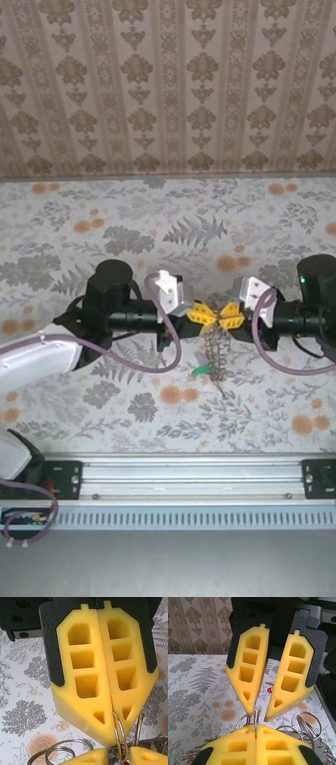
Input: How far into the scene is the spot at pixel (105, 688), counting from the camera, in millimeters? Digits only.
Output: 97
Input: how about the spot at pixel (35, 607), is it farther than 50 mm from the camera
Output: yes
Input: The spot at pixel (22, 742) nearer to the lens than the spot at pixel (84, 726)?
Output: no
Input: How much distance separates the camera from the spot at pixel (41, 680), in millimeters? Digits only.
Output: 378
Input: Guess how far the spot at pixel (53, 712) is from the lens. Answer in millimeters. Digits only.
Output: 339
Input: Looking at this photo, what's the depth of the spot at pixel (163, 694), in millimeters? Digits only.
Output: 354
